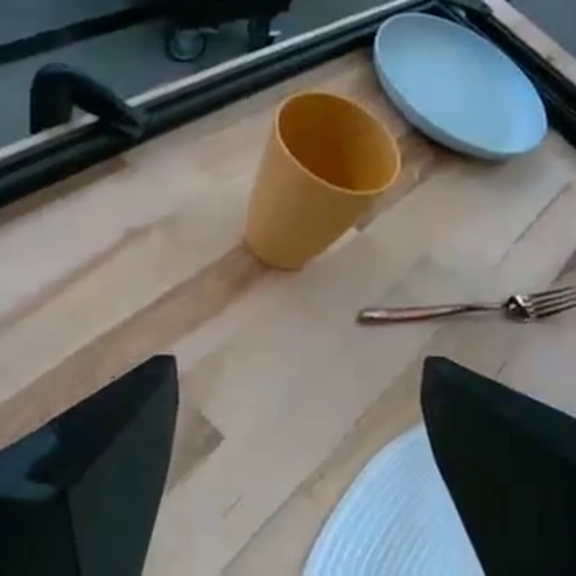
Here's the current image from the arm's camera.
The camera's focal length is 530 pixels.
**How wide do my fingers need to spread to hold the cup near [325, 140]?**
6.7 cm

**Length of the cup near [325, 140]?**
11.2 cm

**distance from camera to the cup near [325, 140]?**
34.2 cm

